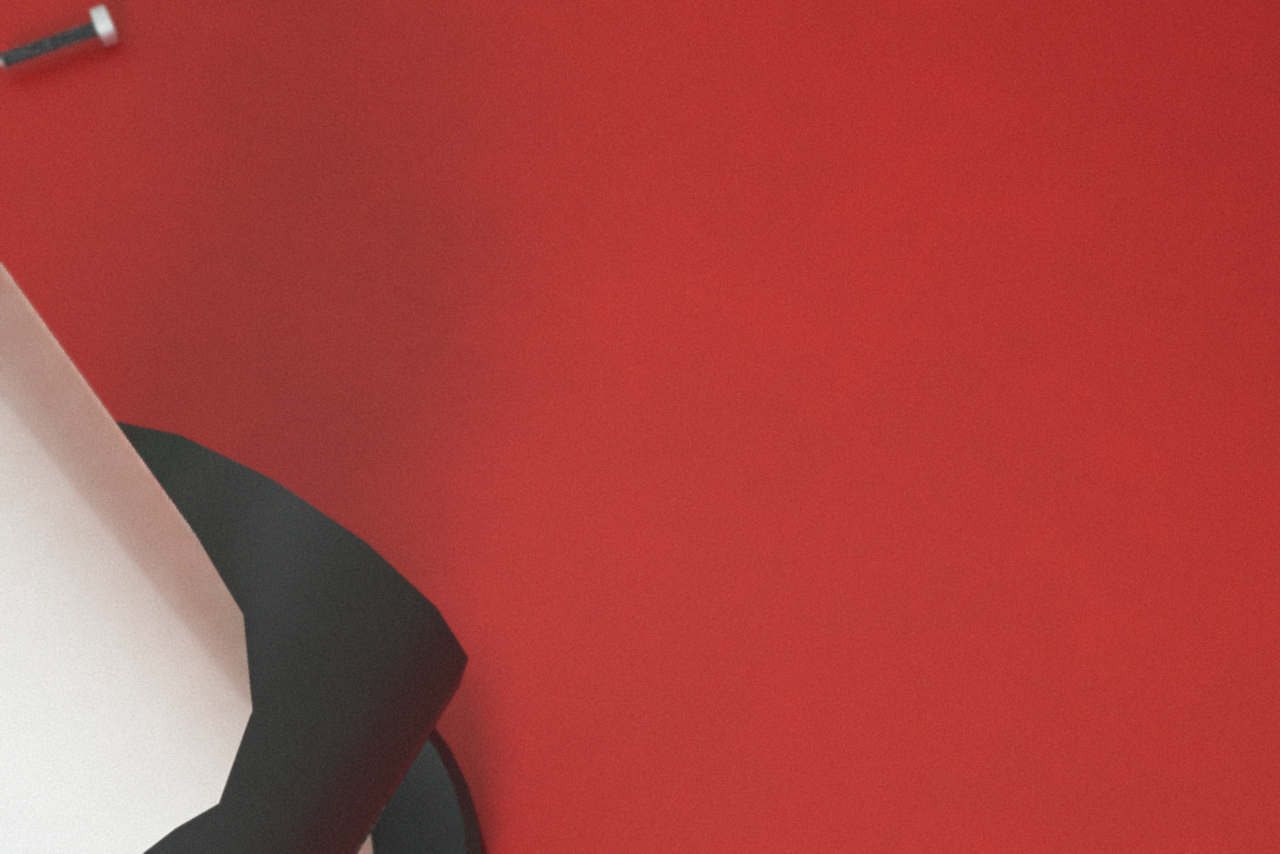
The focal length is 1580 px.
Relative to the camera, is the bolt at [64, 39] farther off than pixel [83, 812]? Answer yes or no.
Yes.
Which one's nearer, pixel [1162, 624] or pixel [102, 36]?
Pixel [1162, 624].
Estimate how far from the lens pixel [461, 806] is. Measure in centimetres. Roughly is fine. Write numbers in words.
Forty-five centimetres.
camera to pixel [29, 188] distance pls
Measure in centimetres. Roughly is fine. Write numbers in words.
Sixty centimetres.
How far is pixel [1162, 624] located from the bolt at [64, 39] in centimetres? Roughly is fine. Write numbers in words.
Forty-seven centimetres.
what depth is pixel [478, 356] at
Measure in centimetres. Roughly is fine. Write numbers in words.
Fifty-seven centimetres.
